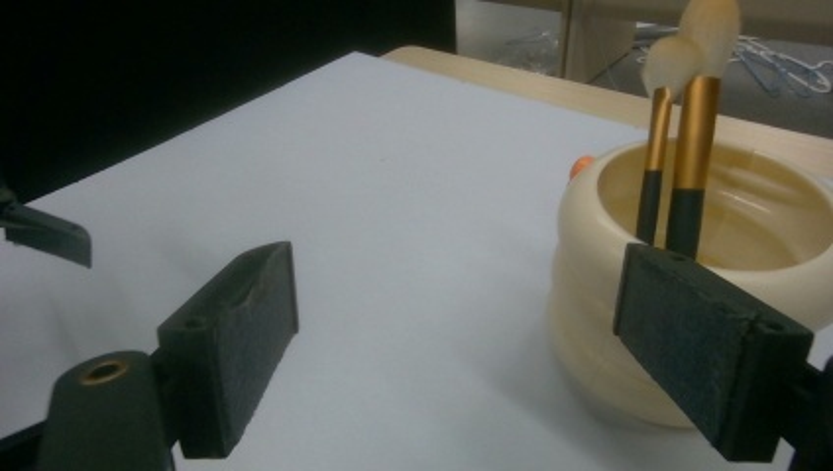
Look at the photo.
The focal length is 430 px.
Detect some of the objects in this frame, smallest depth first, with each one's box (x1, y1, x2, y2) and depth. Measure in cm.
makeup brush: [666, 0, 741, 259], 16.4 cm
makeup brush: [635, 35, 703, 245], 17.4 cm
cream ceramic pot: [550, 143, 833, 426], 18.4 cm
white cable: [737, 37, 833, 96], 170.7 cm

